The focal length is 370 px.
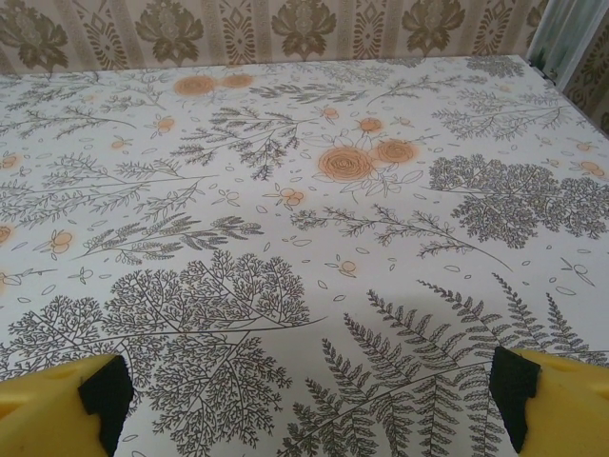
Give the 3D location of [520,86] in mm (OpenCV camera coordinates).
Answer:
(204, -136, 353)

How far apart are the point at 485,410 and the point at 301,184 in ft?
0.556

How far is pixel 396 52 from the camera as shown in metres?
0.419

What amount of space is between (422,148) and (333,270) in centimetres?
13.7

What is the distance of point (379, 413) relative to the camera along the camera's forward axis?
0.526 ft

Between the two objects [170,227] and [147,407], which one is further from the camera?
[170,227]

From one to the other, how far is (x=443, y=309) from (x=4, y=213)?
0.921ft

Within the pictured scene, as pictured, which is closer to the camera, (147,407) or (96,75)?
(147,407)

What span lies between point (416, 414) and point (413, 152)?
7.40 inches

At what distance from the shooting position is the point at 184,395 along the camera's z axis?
166 mm

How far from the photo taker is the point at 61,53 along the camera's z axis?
0.393 metres

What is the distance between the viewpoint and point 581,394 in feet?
0.218

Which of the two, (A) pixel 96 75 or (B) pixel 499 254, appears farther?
(A) pixel 96 75

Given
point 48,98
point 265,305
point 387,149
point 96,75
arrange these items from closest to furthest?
point 265,305 < point 387,149 < point 48,98 < point 96,75

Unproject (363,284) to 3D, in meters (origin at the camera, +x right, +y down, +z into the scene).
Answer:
(0.031, 0.031, 0.205)

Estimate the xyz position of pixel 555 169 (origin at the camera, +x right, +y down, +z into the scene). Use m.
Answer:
(0.182, -0.043, 0.270)

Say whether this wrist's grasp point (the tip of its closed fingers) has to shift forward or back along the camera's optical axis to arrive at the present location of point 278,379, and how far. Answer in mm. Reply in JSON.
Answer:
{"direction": "forward", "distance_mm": 77}

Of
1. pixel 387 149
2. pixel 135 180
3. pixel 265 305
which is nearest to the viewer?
pixel 265 305

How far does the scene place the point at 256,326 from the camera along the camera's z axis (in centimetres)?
18.8

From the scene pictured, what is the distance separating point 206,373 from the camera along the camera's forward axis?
0.172 meters

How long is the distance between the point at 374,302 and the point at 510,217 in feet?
0.371

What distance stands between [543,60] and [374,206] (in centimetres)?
33.8

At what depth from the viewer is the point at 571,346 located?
18.0 cm

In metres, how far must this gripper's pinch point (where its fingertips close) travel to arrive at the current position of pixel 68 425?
0.052

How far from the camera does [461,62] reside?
38.6cm

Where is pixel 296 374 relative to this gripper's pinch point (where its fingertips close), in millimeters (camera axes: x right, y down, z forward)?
(-6, 32, 78)

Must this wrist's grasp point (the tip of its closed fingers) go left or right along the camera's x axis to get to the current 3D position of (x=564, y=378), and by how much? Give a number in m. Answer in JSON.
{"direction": "right", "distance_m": 0.050}
